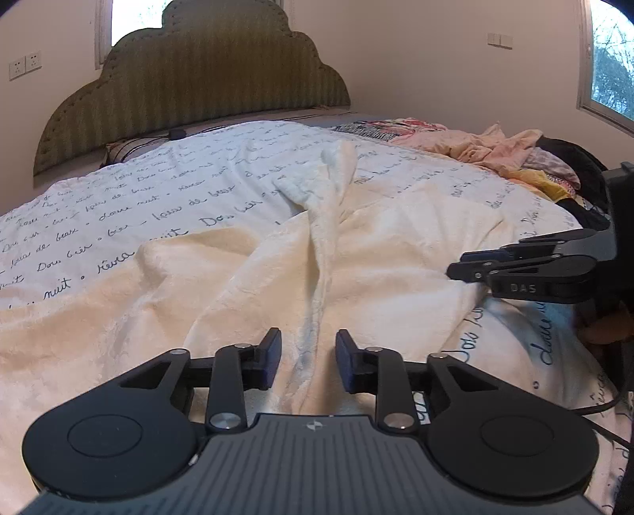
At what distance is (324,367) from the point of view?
146 millimetres

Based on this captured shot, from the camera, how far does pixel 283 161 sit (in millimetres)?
479

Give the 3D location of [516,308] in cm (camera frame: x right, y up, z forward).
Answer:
(16.8, -3.4, 19.9)

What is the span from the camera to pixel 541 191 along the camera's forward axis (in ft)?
1.841

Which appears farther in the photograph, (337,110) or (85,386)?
(337,110)

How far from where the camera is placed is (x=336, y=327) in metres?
0.171

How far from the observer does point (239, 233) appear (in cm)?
23.4

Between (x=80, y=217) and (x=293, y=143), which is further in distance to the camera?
(x=293, y=143)

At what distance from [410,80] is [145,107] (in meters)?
1.711

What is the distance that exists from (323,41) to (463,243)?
2.108m

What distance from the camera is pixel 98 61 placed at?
2.772 feet

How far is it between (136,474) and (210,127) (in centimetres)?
156.9

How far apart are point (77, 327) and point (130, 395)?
144 millimetres

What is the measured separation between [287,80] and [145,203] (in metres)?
1.699

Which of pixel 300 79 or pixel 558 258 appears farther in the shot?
pixel 300 79

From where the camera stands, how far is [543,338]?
0.169 m

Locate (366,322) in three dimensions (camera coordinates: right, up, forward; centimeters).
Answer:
(3.3, -3.4, 17.7)

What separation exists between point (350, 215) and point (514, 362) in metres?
0.214

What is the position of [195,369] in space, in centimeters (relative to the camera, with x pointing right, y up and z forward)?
(-4.0, -3.5, 9.1)

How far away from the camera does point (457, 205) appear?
14.23 inches

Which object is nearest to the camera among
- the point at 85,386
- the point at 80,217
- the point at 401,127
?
the point at 85,386

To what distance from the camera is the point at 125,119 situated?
3.501ft

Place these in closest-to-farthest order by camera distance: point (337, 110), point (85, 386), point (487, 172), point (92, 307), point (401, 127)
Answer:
point (85, 386) < point (92, 307) < point (487, 172) < point (401, 127) < point (337, 110)
